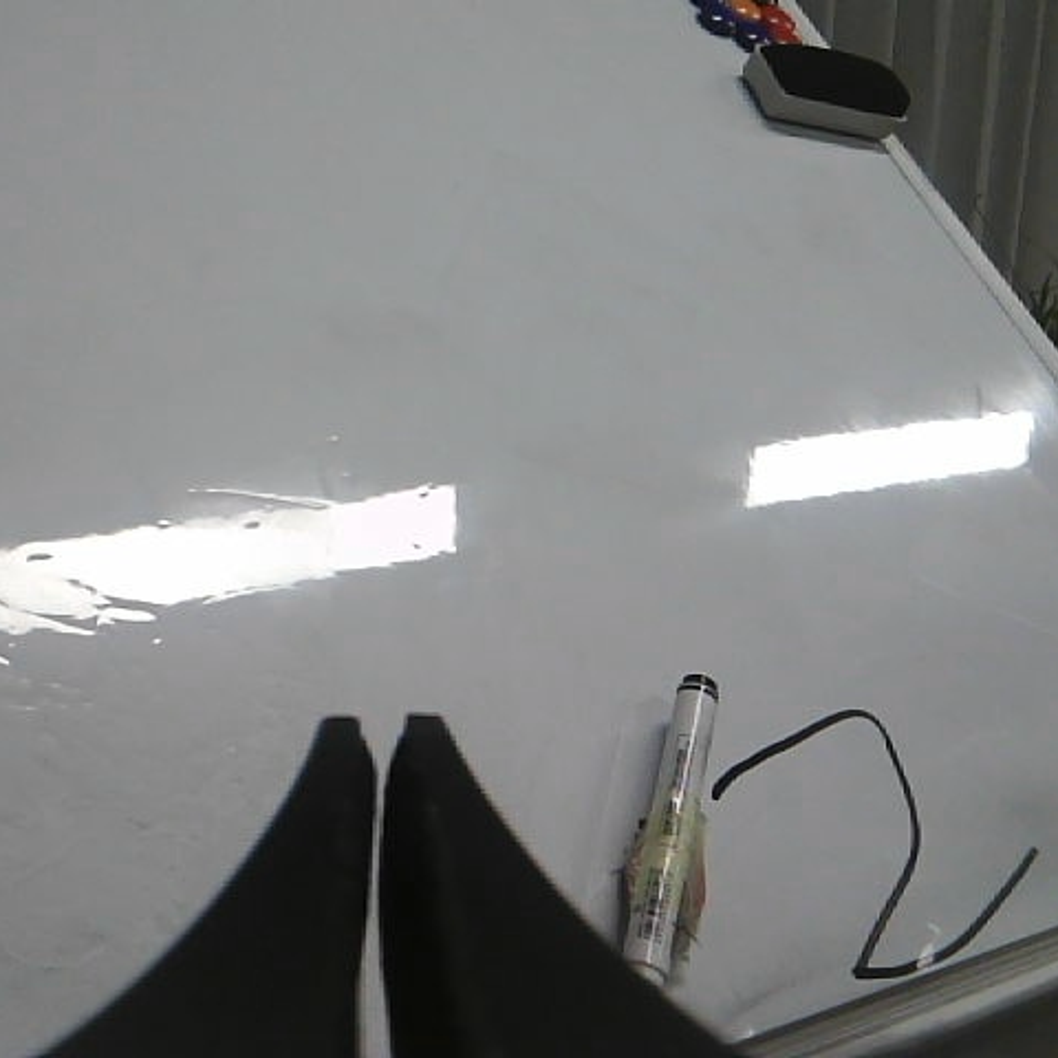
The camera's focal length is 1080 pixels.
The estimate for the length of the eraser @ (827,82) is 121 mm.
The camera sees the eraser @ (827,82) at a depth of 714 mm.
